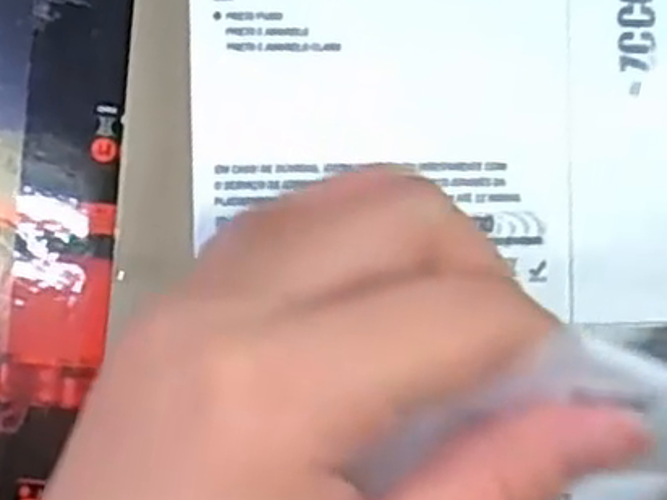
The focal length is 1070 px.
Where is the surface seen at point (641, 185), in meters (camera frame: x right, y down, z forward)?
(0.068, -0.014, 0.233)

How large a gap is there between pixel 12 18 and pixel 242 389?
0.497ft

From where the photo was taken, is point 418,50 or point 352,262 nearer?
point 352,262

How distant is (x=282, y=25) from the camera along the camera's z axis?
0.224 m

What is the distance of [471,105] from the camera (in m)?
0.228

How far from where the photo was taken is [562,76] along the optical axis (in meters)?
0.229

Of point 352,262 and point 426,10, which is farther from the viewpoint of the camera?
point 426,10

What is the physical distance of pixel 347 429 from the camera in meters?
0.142

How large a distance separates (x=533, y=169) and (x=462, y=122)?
19 millimetres

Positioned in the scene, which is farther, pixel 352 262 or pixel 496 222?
pixel 496 222

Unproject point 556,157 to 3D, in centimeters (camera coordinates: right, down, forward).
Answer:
(4.8, -2.0, 23.0)

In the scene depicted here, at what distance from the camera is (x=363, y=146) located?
22.6cm

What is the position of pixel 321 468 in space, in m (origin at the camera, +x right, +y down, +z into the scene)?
(-0.002, 0.029, 0.141)

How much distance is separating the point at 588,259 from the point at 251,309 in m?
0.105

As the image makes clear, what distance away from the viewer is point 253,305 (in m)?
0.151

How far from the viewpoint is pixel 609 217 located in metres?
0.233

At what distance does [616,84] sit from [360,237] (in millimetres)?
94

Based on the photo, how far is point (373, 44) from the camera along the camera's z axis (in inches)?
8.89

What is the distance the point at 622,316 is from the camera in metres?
0.232

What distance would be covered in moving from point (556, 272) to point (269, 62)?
0.076 meters
